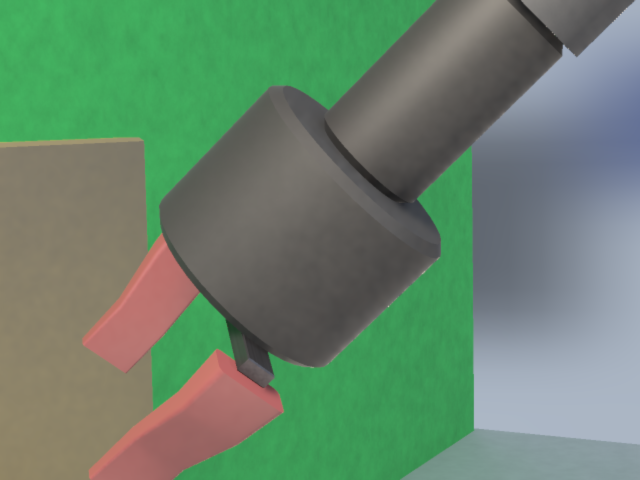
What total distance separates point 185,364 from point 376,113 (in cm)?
299.0

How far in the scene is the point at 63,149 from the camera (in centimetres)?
126.3

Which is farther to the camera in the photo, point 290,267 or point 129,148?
point 129,148

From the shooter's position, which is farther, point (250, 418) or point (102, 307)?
point (102, 307)

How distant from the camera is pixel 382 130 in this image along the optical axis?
424mm

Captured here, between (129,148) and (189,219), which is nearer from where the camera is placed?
(189,219)

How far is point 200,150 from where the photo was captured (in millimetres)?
3410

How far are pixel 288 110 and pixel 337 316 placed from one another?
0.07m

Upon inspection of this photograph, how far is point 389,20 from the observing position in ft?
14.75

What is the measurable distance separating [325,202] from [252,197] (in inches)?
0.97

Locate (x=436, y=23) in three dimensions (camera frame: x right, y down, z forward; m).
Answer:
(0.038, -0.070, 0.422)

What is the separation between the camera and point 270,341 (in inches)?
16.78

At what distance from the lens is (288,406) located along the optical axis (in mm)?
3891

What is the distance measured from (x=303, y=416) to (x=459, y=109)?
361.0 centimetres

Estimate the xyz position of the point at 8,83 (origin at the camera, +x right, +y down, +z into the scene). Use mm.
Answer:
(-655, -329, 2722)

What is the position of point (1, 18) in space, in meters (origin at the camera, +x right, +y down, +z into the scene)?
(-0.663, -0.461, 2.698)

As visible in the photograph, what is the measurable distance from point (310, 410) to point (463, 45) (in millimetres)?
3657

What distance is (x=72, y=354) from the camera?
1.28 meters

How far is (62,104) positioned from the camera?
288.6 cm

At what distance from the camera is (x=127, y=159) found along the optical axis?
135.7 cm

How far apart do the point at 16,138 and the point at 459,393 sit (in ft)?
9.41
